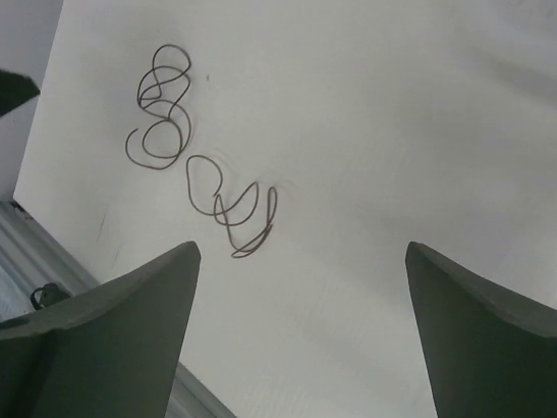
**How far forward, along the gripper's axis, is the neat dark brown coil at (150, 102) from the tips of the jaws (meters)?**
Roughly 0.280 meters.

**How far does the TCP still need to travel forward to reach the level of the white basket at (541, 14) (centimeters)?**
That'd be 18.1 centimeters.

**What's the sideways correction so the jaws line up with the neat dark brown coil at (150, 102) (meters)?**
0.166 meters to the left to line up with the neat dark brown coil at (150, 102).

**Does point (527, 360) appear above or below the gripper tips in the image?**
In the image, point (527, 360) is below the gripper tips.

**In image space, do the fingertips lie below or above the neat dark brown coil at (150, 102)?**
The fingertips appear below the neat dark brown coil at (150, 102) in the image.

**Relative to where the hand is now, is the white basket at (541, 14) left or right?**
Right for the white basket at (541, 14).

